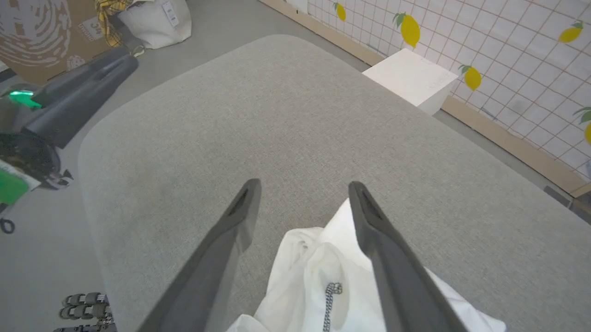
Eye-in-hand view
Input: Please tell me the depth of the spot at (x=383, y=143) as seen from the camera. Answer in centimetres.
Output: 31.9 cm
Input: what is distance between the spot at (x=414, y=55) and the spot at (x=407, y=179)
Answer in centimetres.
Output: 70.5 cm
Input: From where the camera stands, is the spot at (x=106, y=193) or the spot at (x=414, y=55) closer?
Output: The spot at (x=106, y=193)
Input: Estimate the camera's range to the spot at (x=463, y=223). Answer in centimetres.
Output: 24.9 cm
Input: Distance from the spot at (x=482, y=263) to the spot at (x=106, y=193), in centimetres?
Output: 48.0 cm
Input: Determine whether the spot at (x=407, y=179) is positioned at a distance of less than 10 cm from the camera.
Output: Nope
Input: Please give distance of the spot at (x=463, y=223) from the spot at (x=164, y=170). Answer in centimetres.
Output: 38.9 cm
